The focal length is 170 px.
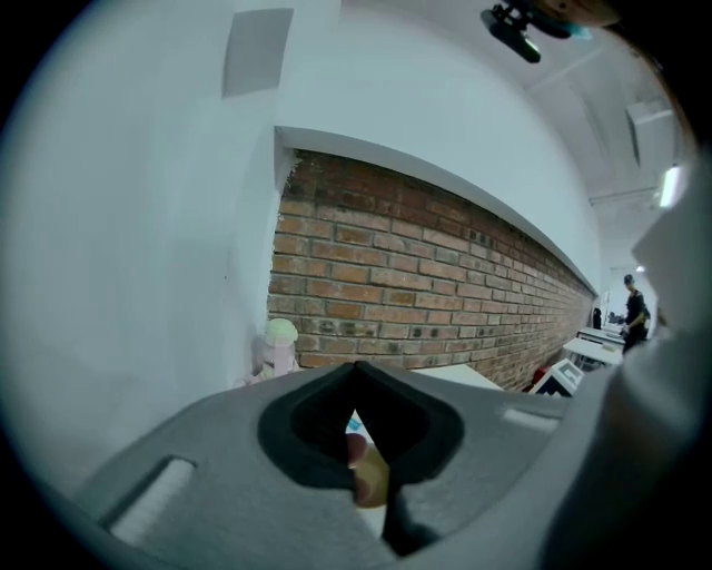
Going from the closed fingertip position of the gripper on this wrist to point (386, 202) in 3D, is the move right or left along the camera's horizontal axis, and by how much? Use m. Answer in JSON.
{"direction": "right", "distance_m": 0.094}

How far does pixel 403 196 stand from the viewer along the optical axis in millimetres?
533

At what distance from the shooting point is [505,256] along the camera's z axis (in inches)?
26.34

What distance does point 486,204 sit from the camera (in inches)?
20.37

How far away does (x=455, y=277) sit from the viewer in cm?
60.1

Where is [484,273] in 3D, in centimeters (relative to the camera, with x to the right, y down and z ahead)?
(57.0, -3.9, 63.8)

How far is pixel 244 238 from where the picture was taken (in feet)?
1.026

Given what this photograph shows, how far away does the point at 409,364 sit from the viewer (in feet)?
1.906

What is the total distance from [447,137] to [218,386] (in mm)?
875

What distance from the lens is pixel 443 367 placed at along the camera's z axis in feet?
1.988

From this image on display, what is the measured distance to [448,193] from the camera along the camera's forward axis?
1.871 feet

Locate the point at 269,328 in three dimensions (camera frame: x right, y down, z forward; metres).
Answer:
(-0.202, 0.110, 0.360)

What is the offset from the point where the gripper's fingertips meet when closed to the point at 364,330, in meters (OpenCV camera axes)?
(0.020, 0.103, 0.423)

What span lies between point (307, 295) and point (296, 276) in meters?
0.066

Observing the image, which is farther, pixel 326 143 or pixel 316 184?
pixel 316 184

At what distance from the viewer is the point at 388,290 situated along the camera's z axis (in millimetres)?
543

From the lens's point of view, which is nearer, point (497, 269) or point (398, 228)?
point (398, 228)

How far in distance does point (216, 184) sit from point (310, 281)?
1.110 ft

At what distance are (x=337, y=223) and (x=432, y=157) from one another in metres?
0.339

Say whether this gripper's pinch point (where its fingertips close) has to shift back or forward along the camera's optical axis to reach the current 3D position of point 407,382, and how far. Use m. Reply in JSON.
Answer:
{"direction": "back", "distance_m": 0.035}

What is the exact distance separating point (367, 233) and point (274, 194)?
0.302 metres

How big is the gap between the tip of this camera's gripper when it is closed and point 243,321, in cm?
36.5

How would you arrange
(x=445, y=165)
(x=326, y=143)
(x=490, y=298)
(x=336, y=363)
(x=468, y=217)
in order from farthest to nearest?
(x=490, y=298), (x=468, y=217), (x=336, y=363), (x=445, y=165), (x=326, y=143)

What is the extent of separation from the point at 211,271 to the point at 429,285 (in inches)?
24.55

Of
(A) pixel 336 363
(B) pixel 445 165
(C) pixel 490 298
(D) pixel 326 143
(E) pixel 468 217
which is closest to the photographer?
(D) pixel 326 143

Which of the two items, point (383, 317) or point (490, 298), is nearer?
point (383, 317)

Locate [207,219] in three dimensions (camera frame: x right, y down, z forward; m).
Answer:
(-0.273, -0.115, 0.239)
